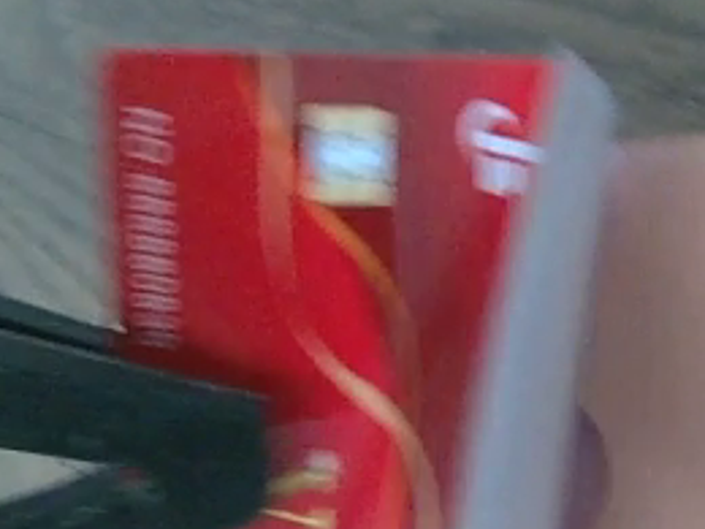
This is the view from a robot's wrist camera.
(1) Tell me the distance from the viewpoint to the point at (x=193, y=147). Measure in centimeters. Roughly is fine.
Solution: 12
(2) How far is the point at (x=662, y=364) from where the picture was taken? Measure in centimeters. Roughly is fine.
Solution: 16
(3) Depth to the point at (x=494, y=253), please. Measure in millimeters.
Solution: 127
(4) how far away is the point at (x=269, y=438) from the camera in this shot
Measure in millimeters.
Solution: 125
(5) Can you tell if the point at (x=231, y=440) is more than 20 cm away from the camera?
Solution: No
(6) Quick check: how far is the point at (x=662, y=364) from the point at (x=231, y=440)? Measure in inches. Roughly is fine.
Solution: 3
